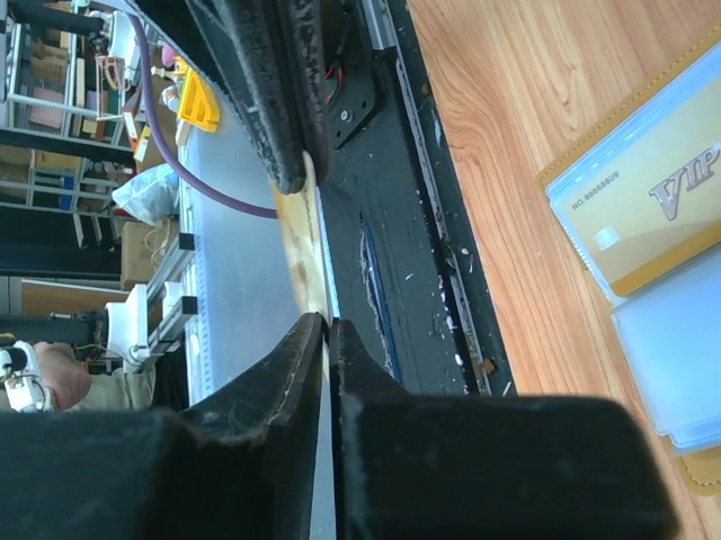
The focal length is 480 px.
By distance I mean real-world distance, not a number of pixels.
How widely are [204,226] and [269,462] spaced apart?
728mm

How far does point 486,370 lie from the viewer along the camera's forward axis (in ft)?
0.954

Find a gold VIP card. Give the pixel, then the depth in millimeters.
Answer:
[679,186], 195 millimeters

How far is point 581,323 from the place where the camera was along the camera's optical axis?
23.7cm

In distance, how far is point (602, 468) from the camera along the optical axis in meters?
0.031

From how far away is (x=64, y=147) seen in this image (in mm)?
4004

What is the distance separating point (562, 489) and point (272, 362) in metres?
0.082

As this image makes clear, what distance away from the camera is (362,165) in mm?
398

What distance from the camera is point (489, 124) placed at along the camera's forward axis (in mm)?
292

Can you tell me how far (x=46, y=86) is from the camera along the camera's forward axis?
3.902 meters

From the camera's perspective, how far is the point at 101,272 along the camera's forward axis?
4307mm

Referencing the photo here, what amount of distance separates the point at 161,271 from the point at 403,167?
25.60 inches

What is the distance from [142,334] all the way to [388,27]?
2.546 feet

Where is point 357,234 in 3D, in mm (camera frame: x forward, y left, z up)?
(395, 3, 29)

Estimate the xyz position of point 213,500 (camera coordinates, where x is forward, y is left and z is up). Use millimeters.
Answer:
(51, 16, -25)

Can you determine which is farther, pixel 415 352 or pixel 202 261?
pixel 202 261

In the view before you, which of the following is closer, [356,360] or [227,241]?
[356,360]

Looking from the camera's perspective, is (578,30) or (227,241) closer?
(578,30)
